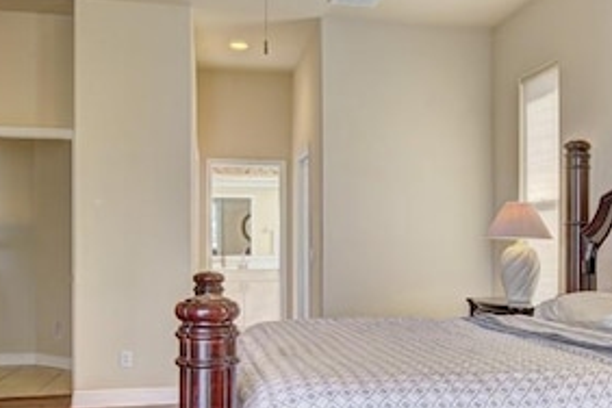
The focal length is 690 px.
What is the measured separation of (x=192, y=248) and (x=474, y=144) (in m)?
2.38

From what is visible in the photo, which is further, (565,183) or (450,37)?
(450,37)

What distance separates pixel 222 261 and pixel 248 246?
0.43m

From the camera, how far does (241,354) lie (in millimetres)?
2527

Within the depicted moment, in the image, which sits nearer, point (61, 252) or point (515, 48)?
point (515, 48)

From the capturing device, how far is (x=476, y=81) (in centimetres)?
558

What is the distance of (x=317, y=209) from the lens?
545 centimetres

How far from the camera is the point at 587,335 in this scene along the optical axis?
108 inches

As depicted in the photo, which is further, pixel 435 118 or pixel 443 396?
pixel 435 118

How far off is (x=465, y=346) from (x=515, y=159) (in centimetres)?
289

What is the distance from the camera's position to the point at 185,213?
5.30 metres

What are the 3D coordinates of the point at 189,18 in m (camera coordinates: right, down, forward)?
(-0.84, -1.37, 5.38)

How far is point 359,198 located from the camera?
17.5 ft

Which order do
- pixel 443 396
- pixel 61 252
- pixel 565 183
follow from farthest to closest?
pixel 61 252
pixel 565 183
pixel 443 396

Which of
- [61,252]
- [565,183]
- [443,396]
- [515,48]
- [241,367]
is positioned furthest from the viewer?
[61,252]

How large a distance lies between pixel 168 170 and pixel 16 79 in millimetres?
1339

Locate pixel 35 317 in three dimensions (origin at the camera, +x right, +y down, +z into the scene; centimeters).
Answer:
(-257, 112, 695)

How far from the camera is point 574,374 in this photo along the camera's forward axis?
6.33ft

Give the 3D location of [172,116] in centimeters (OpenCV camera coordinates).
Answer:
(-97, -64, 534)

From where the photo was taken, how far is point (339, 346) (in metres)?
2.58

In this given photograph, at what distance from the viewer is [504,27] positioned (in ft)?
17.6

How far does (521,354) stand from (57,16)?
4.59 m

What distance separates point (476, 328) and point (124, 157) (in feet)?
10.3
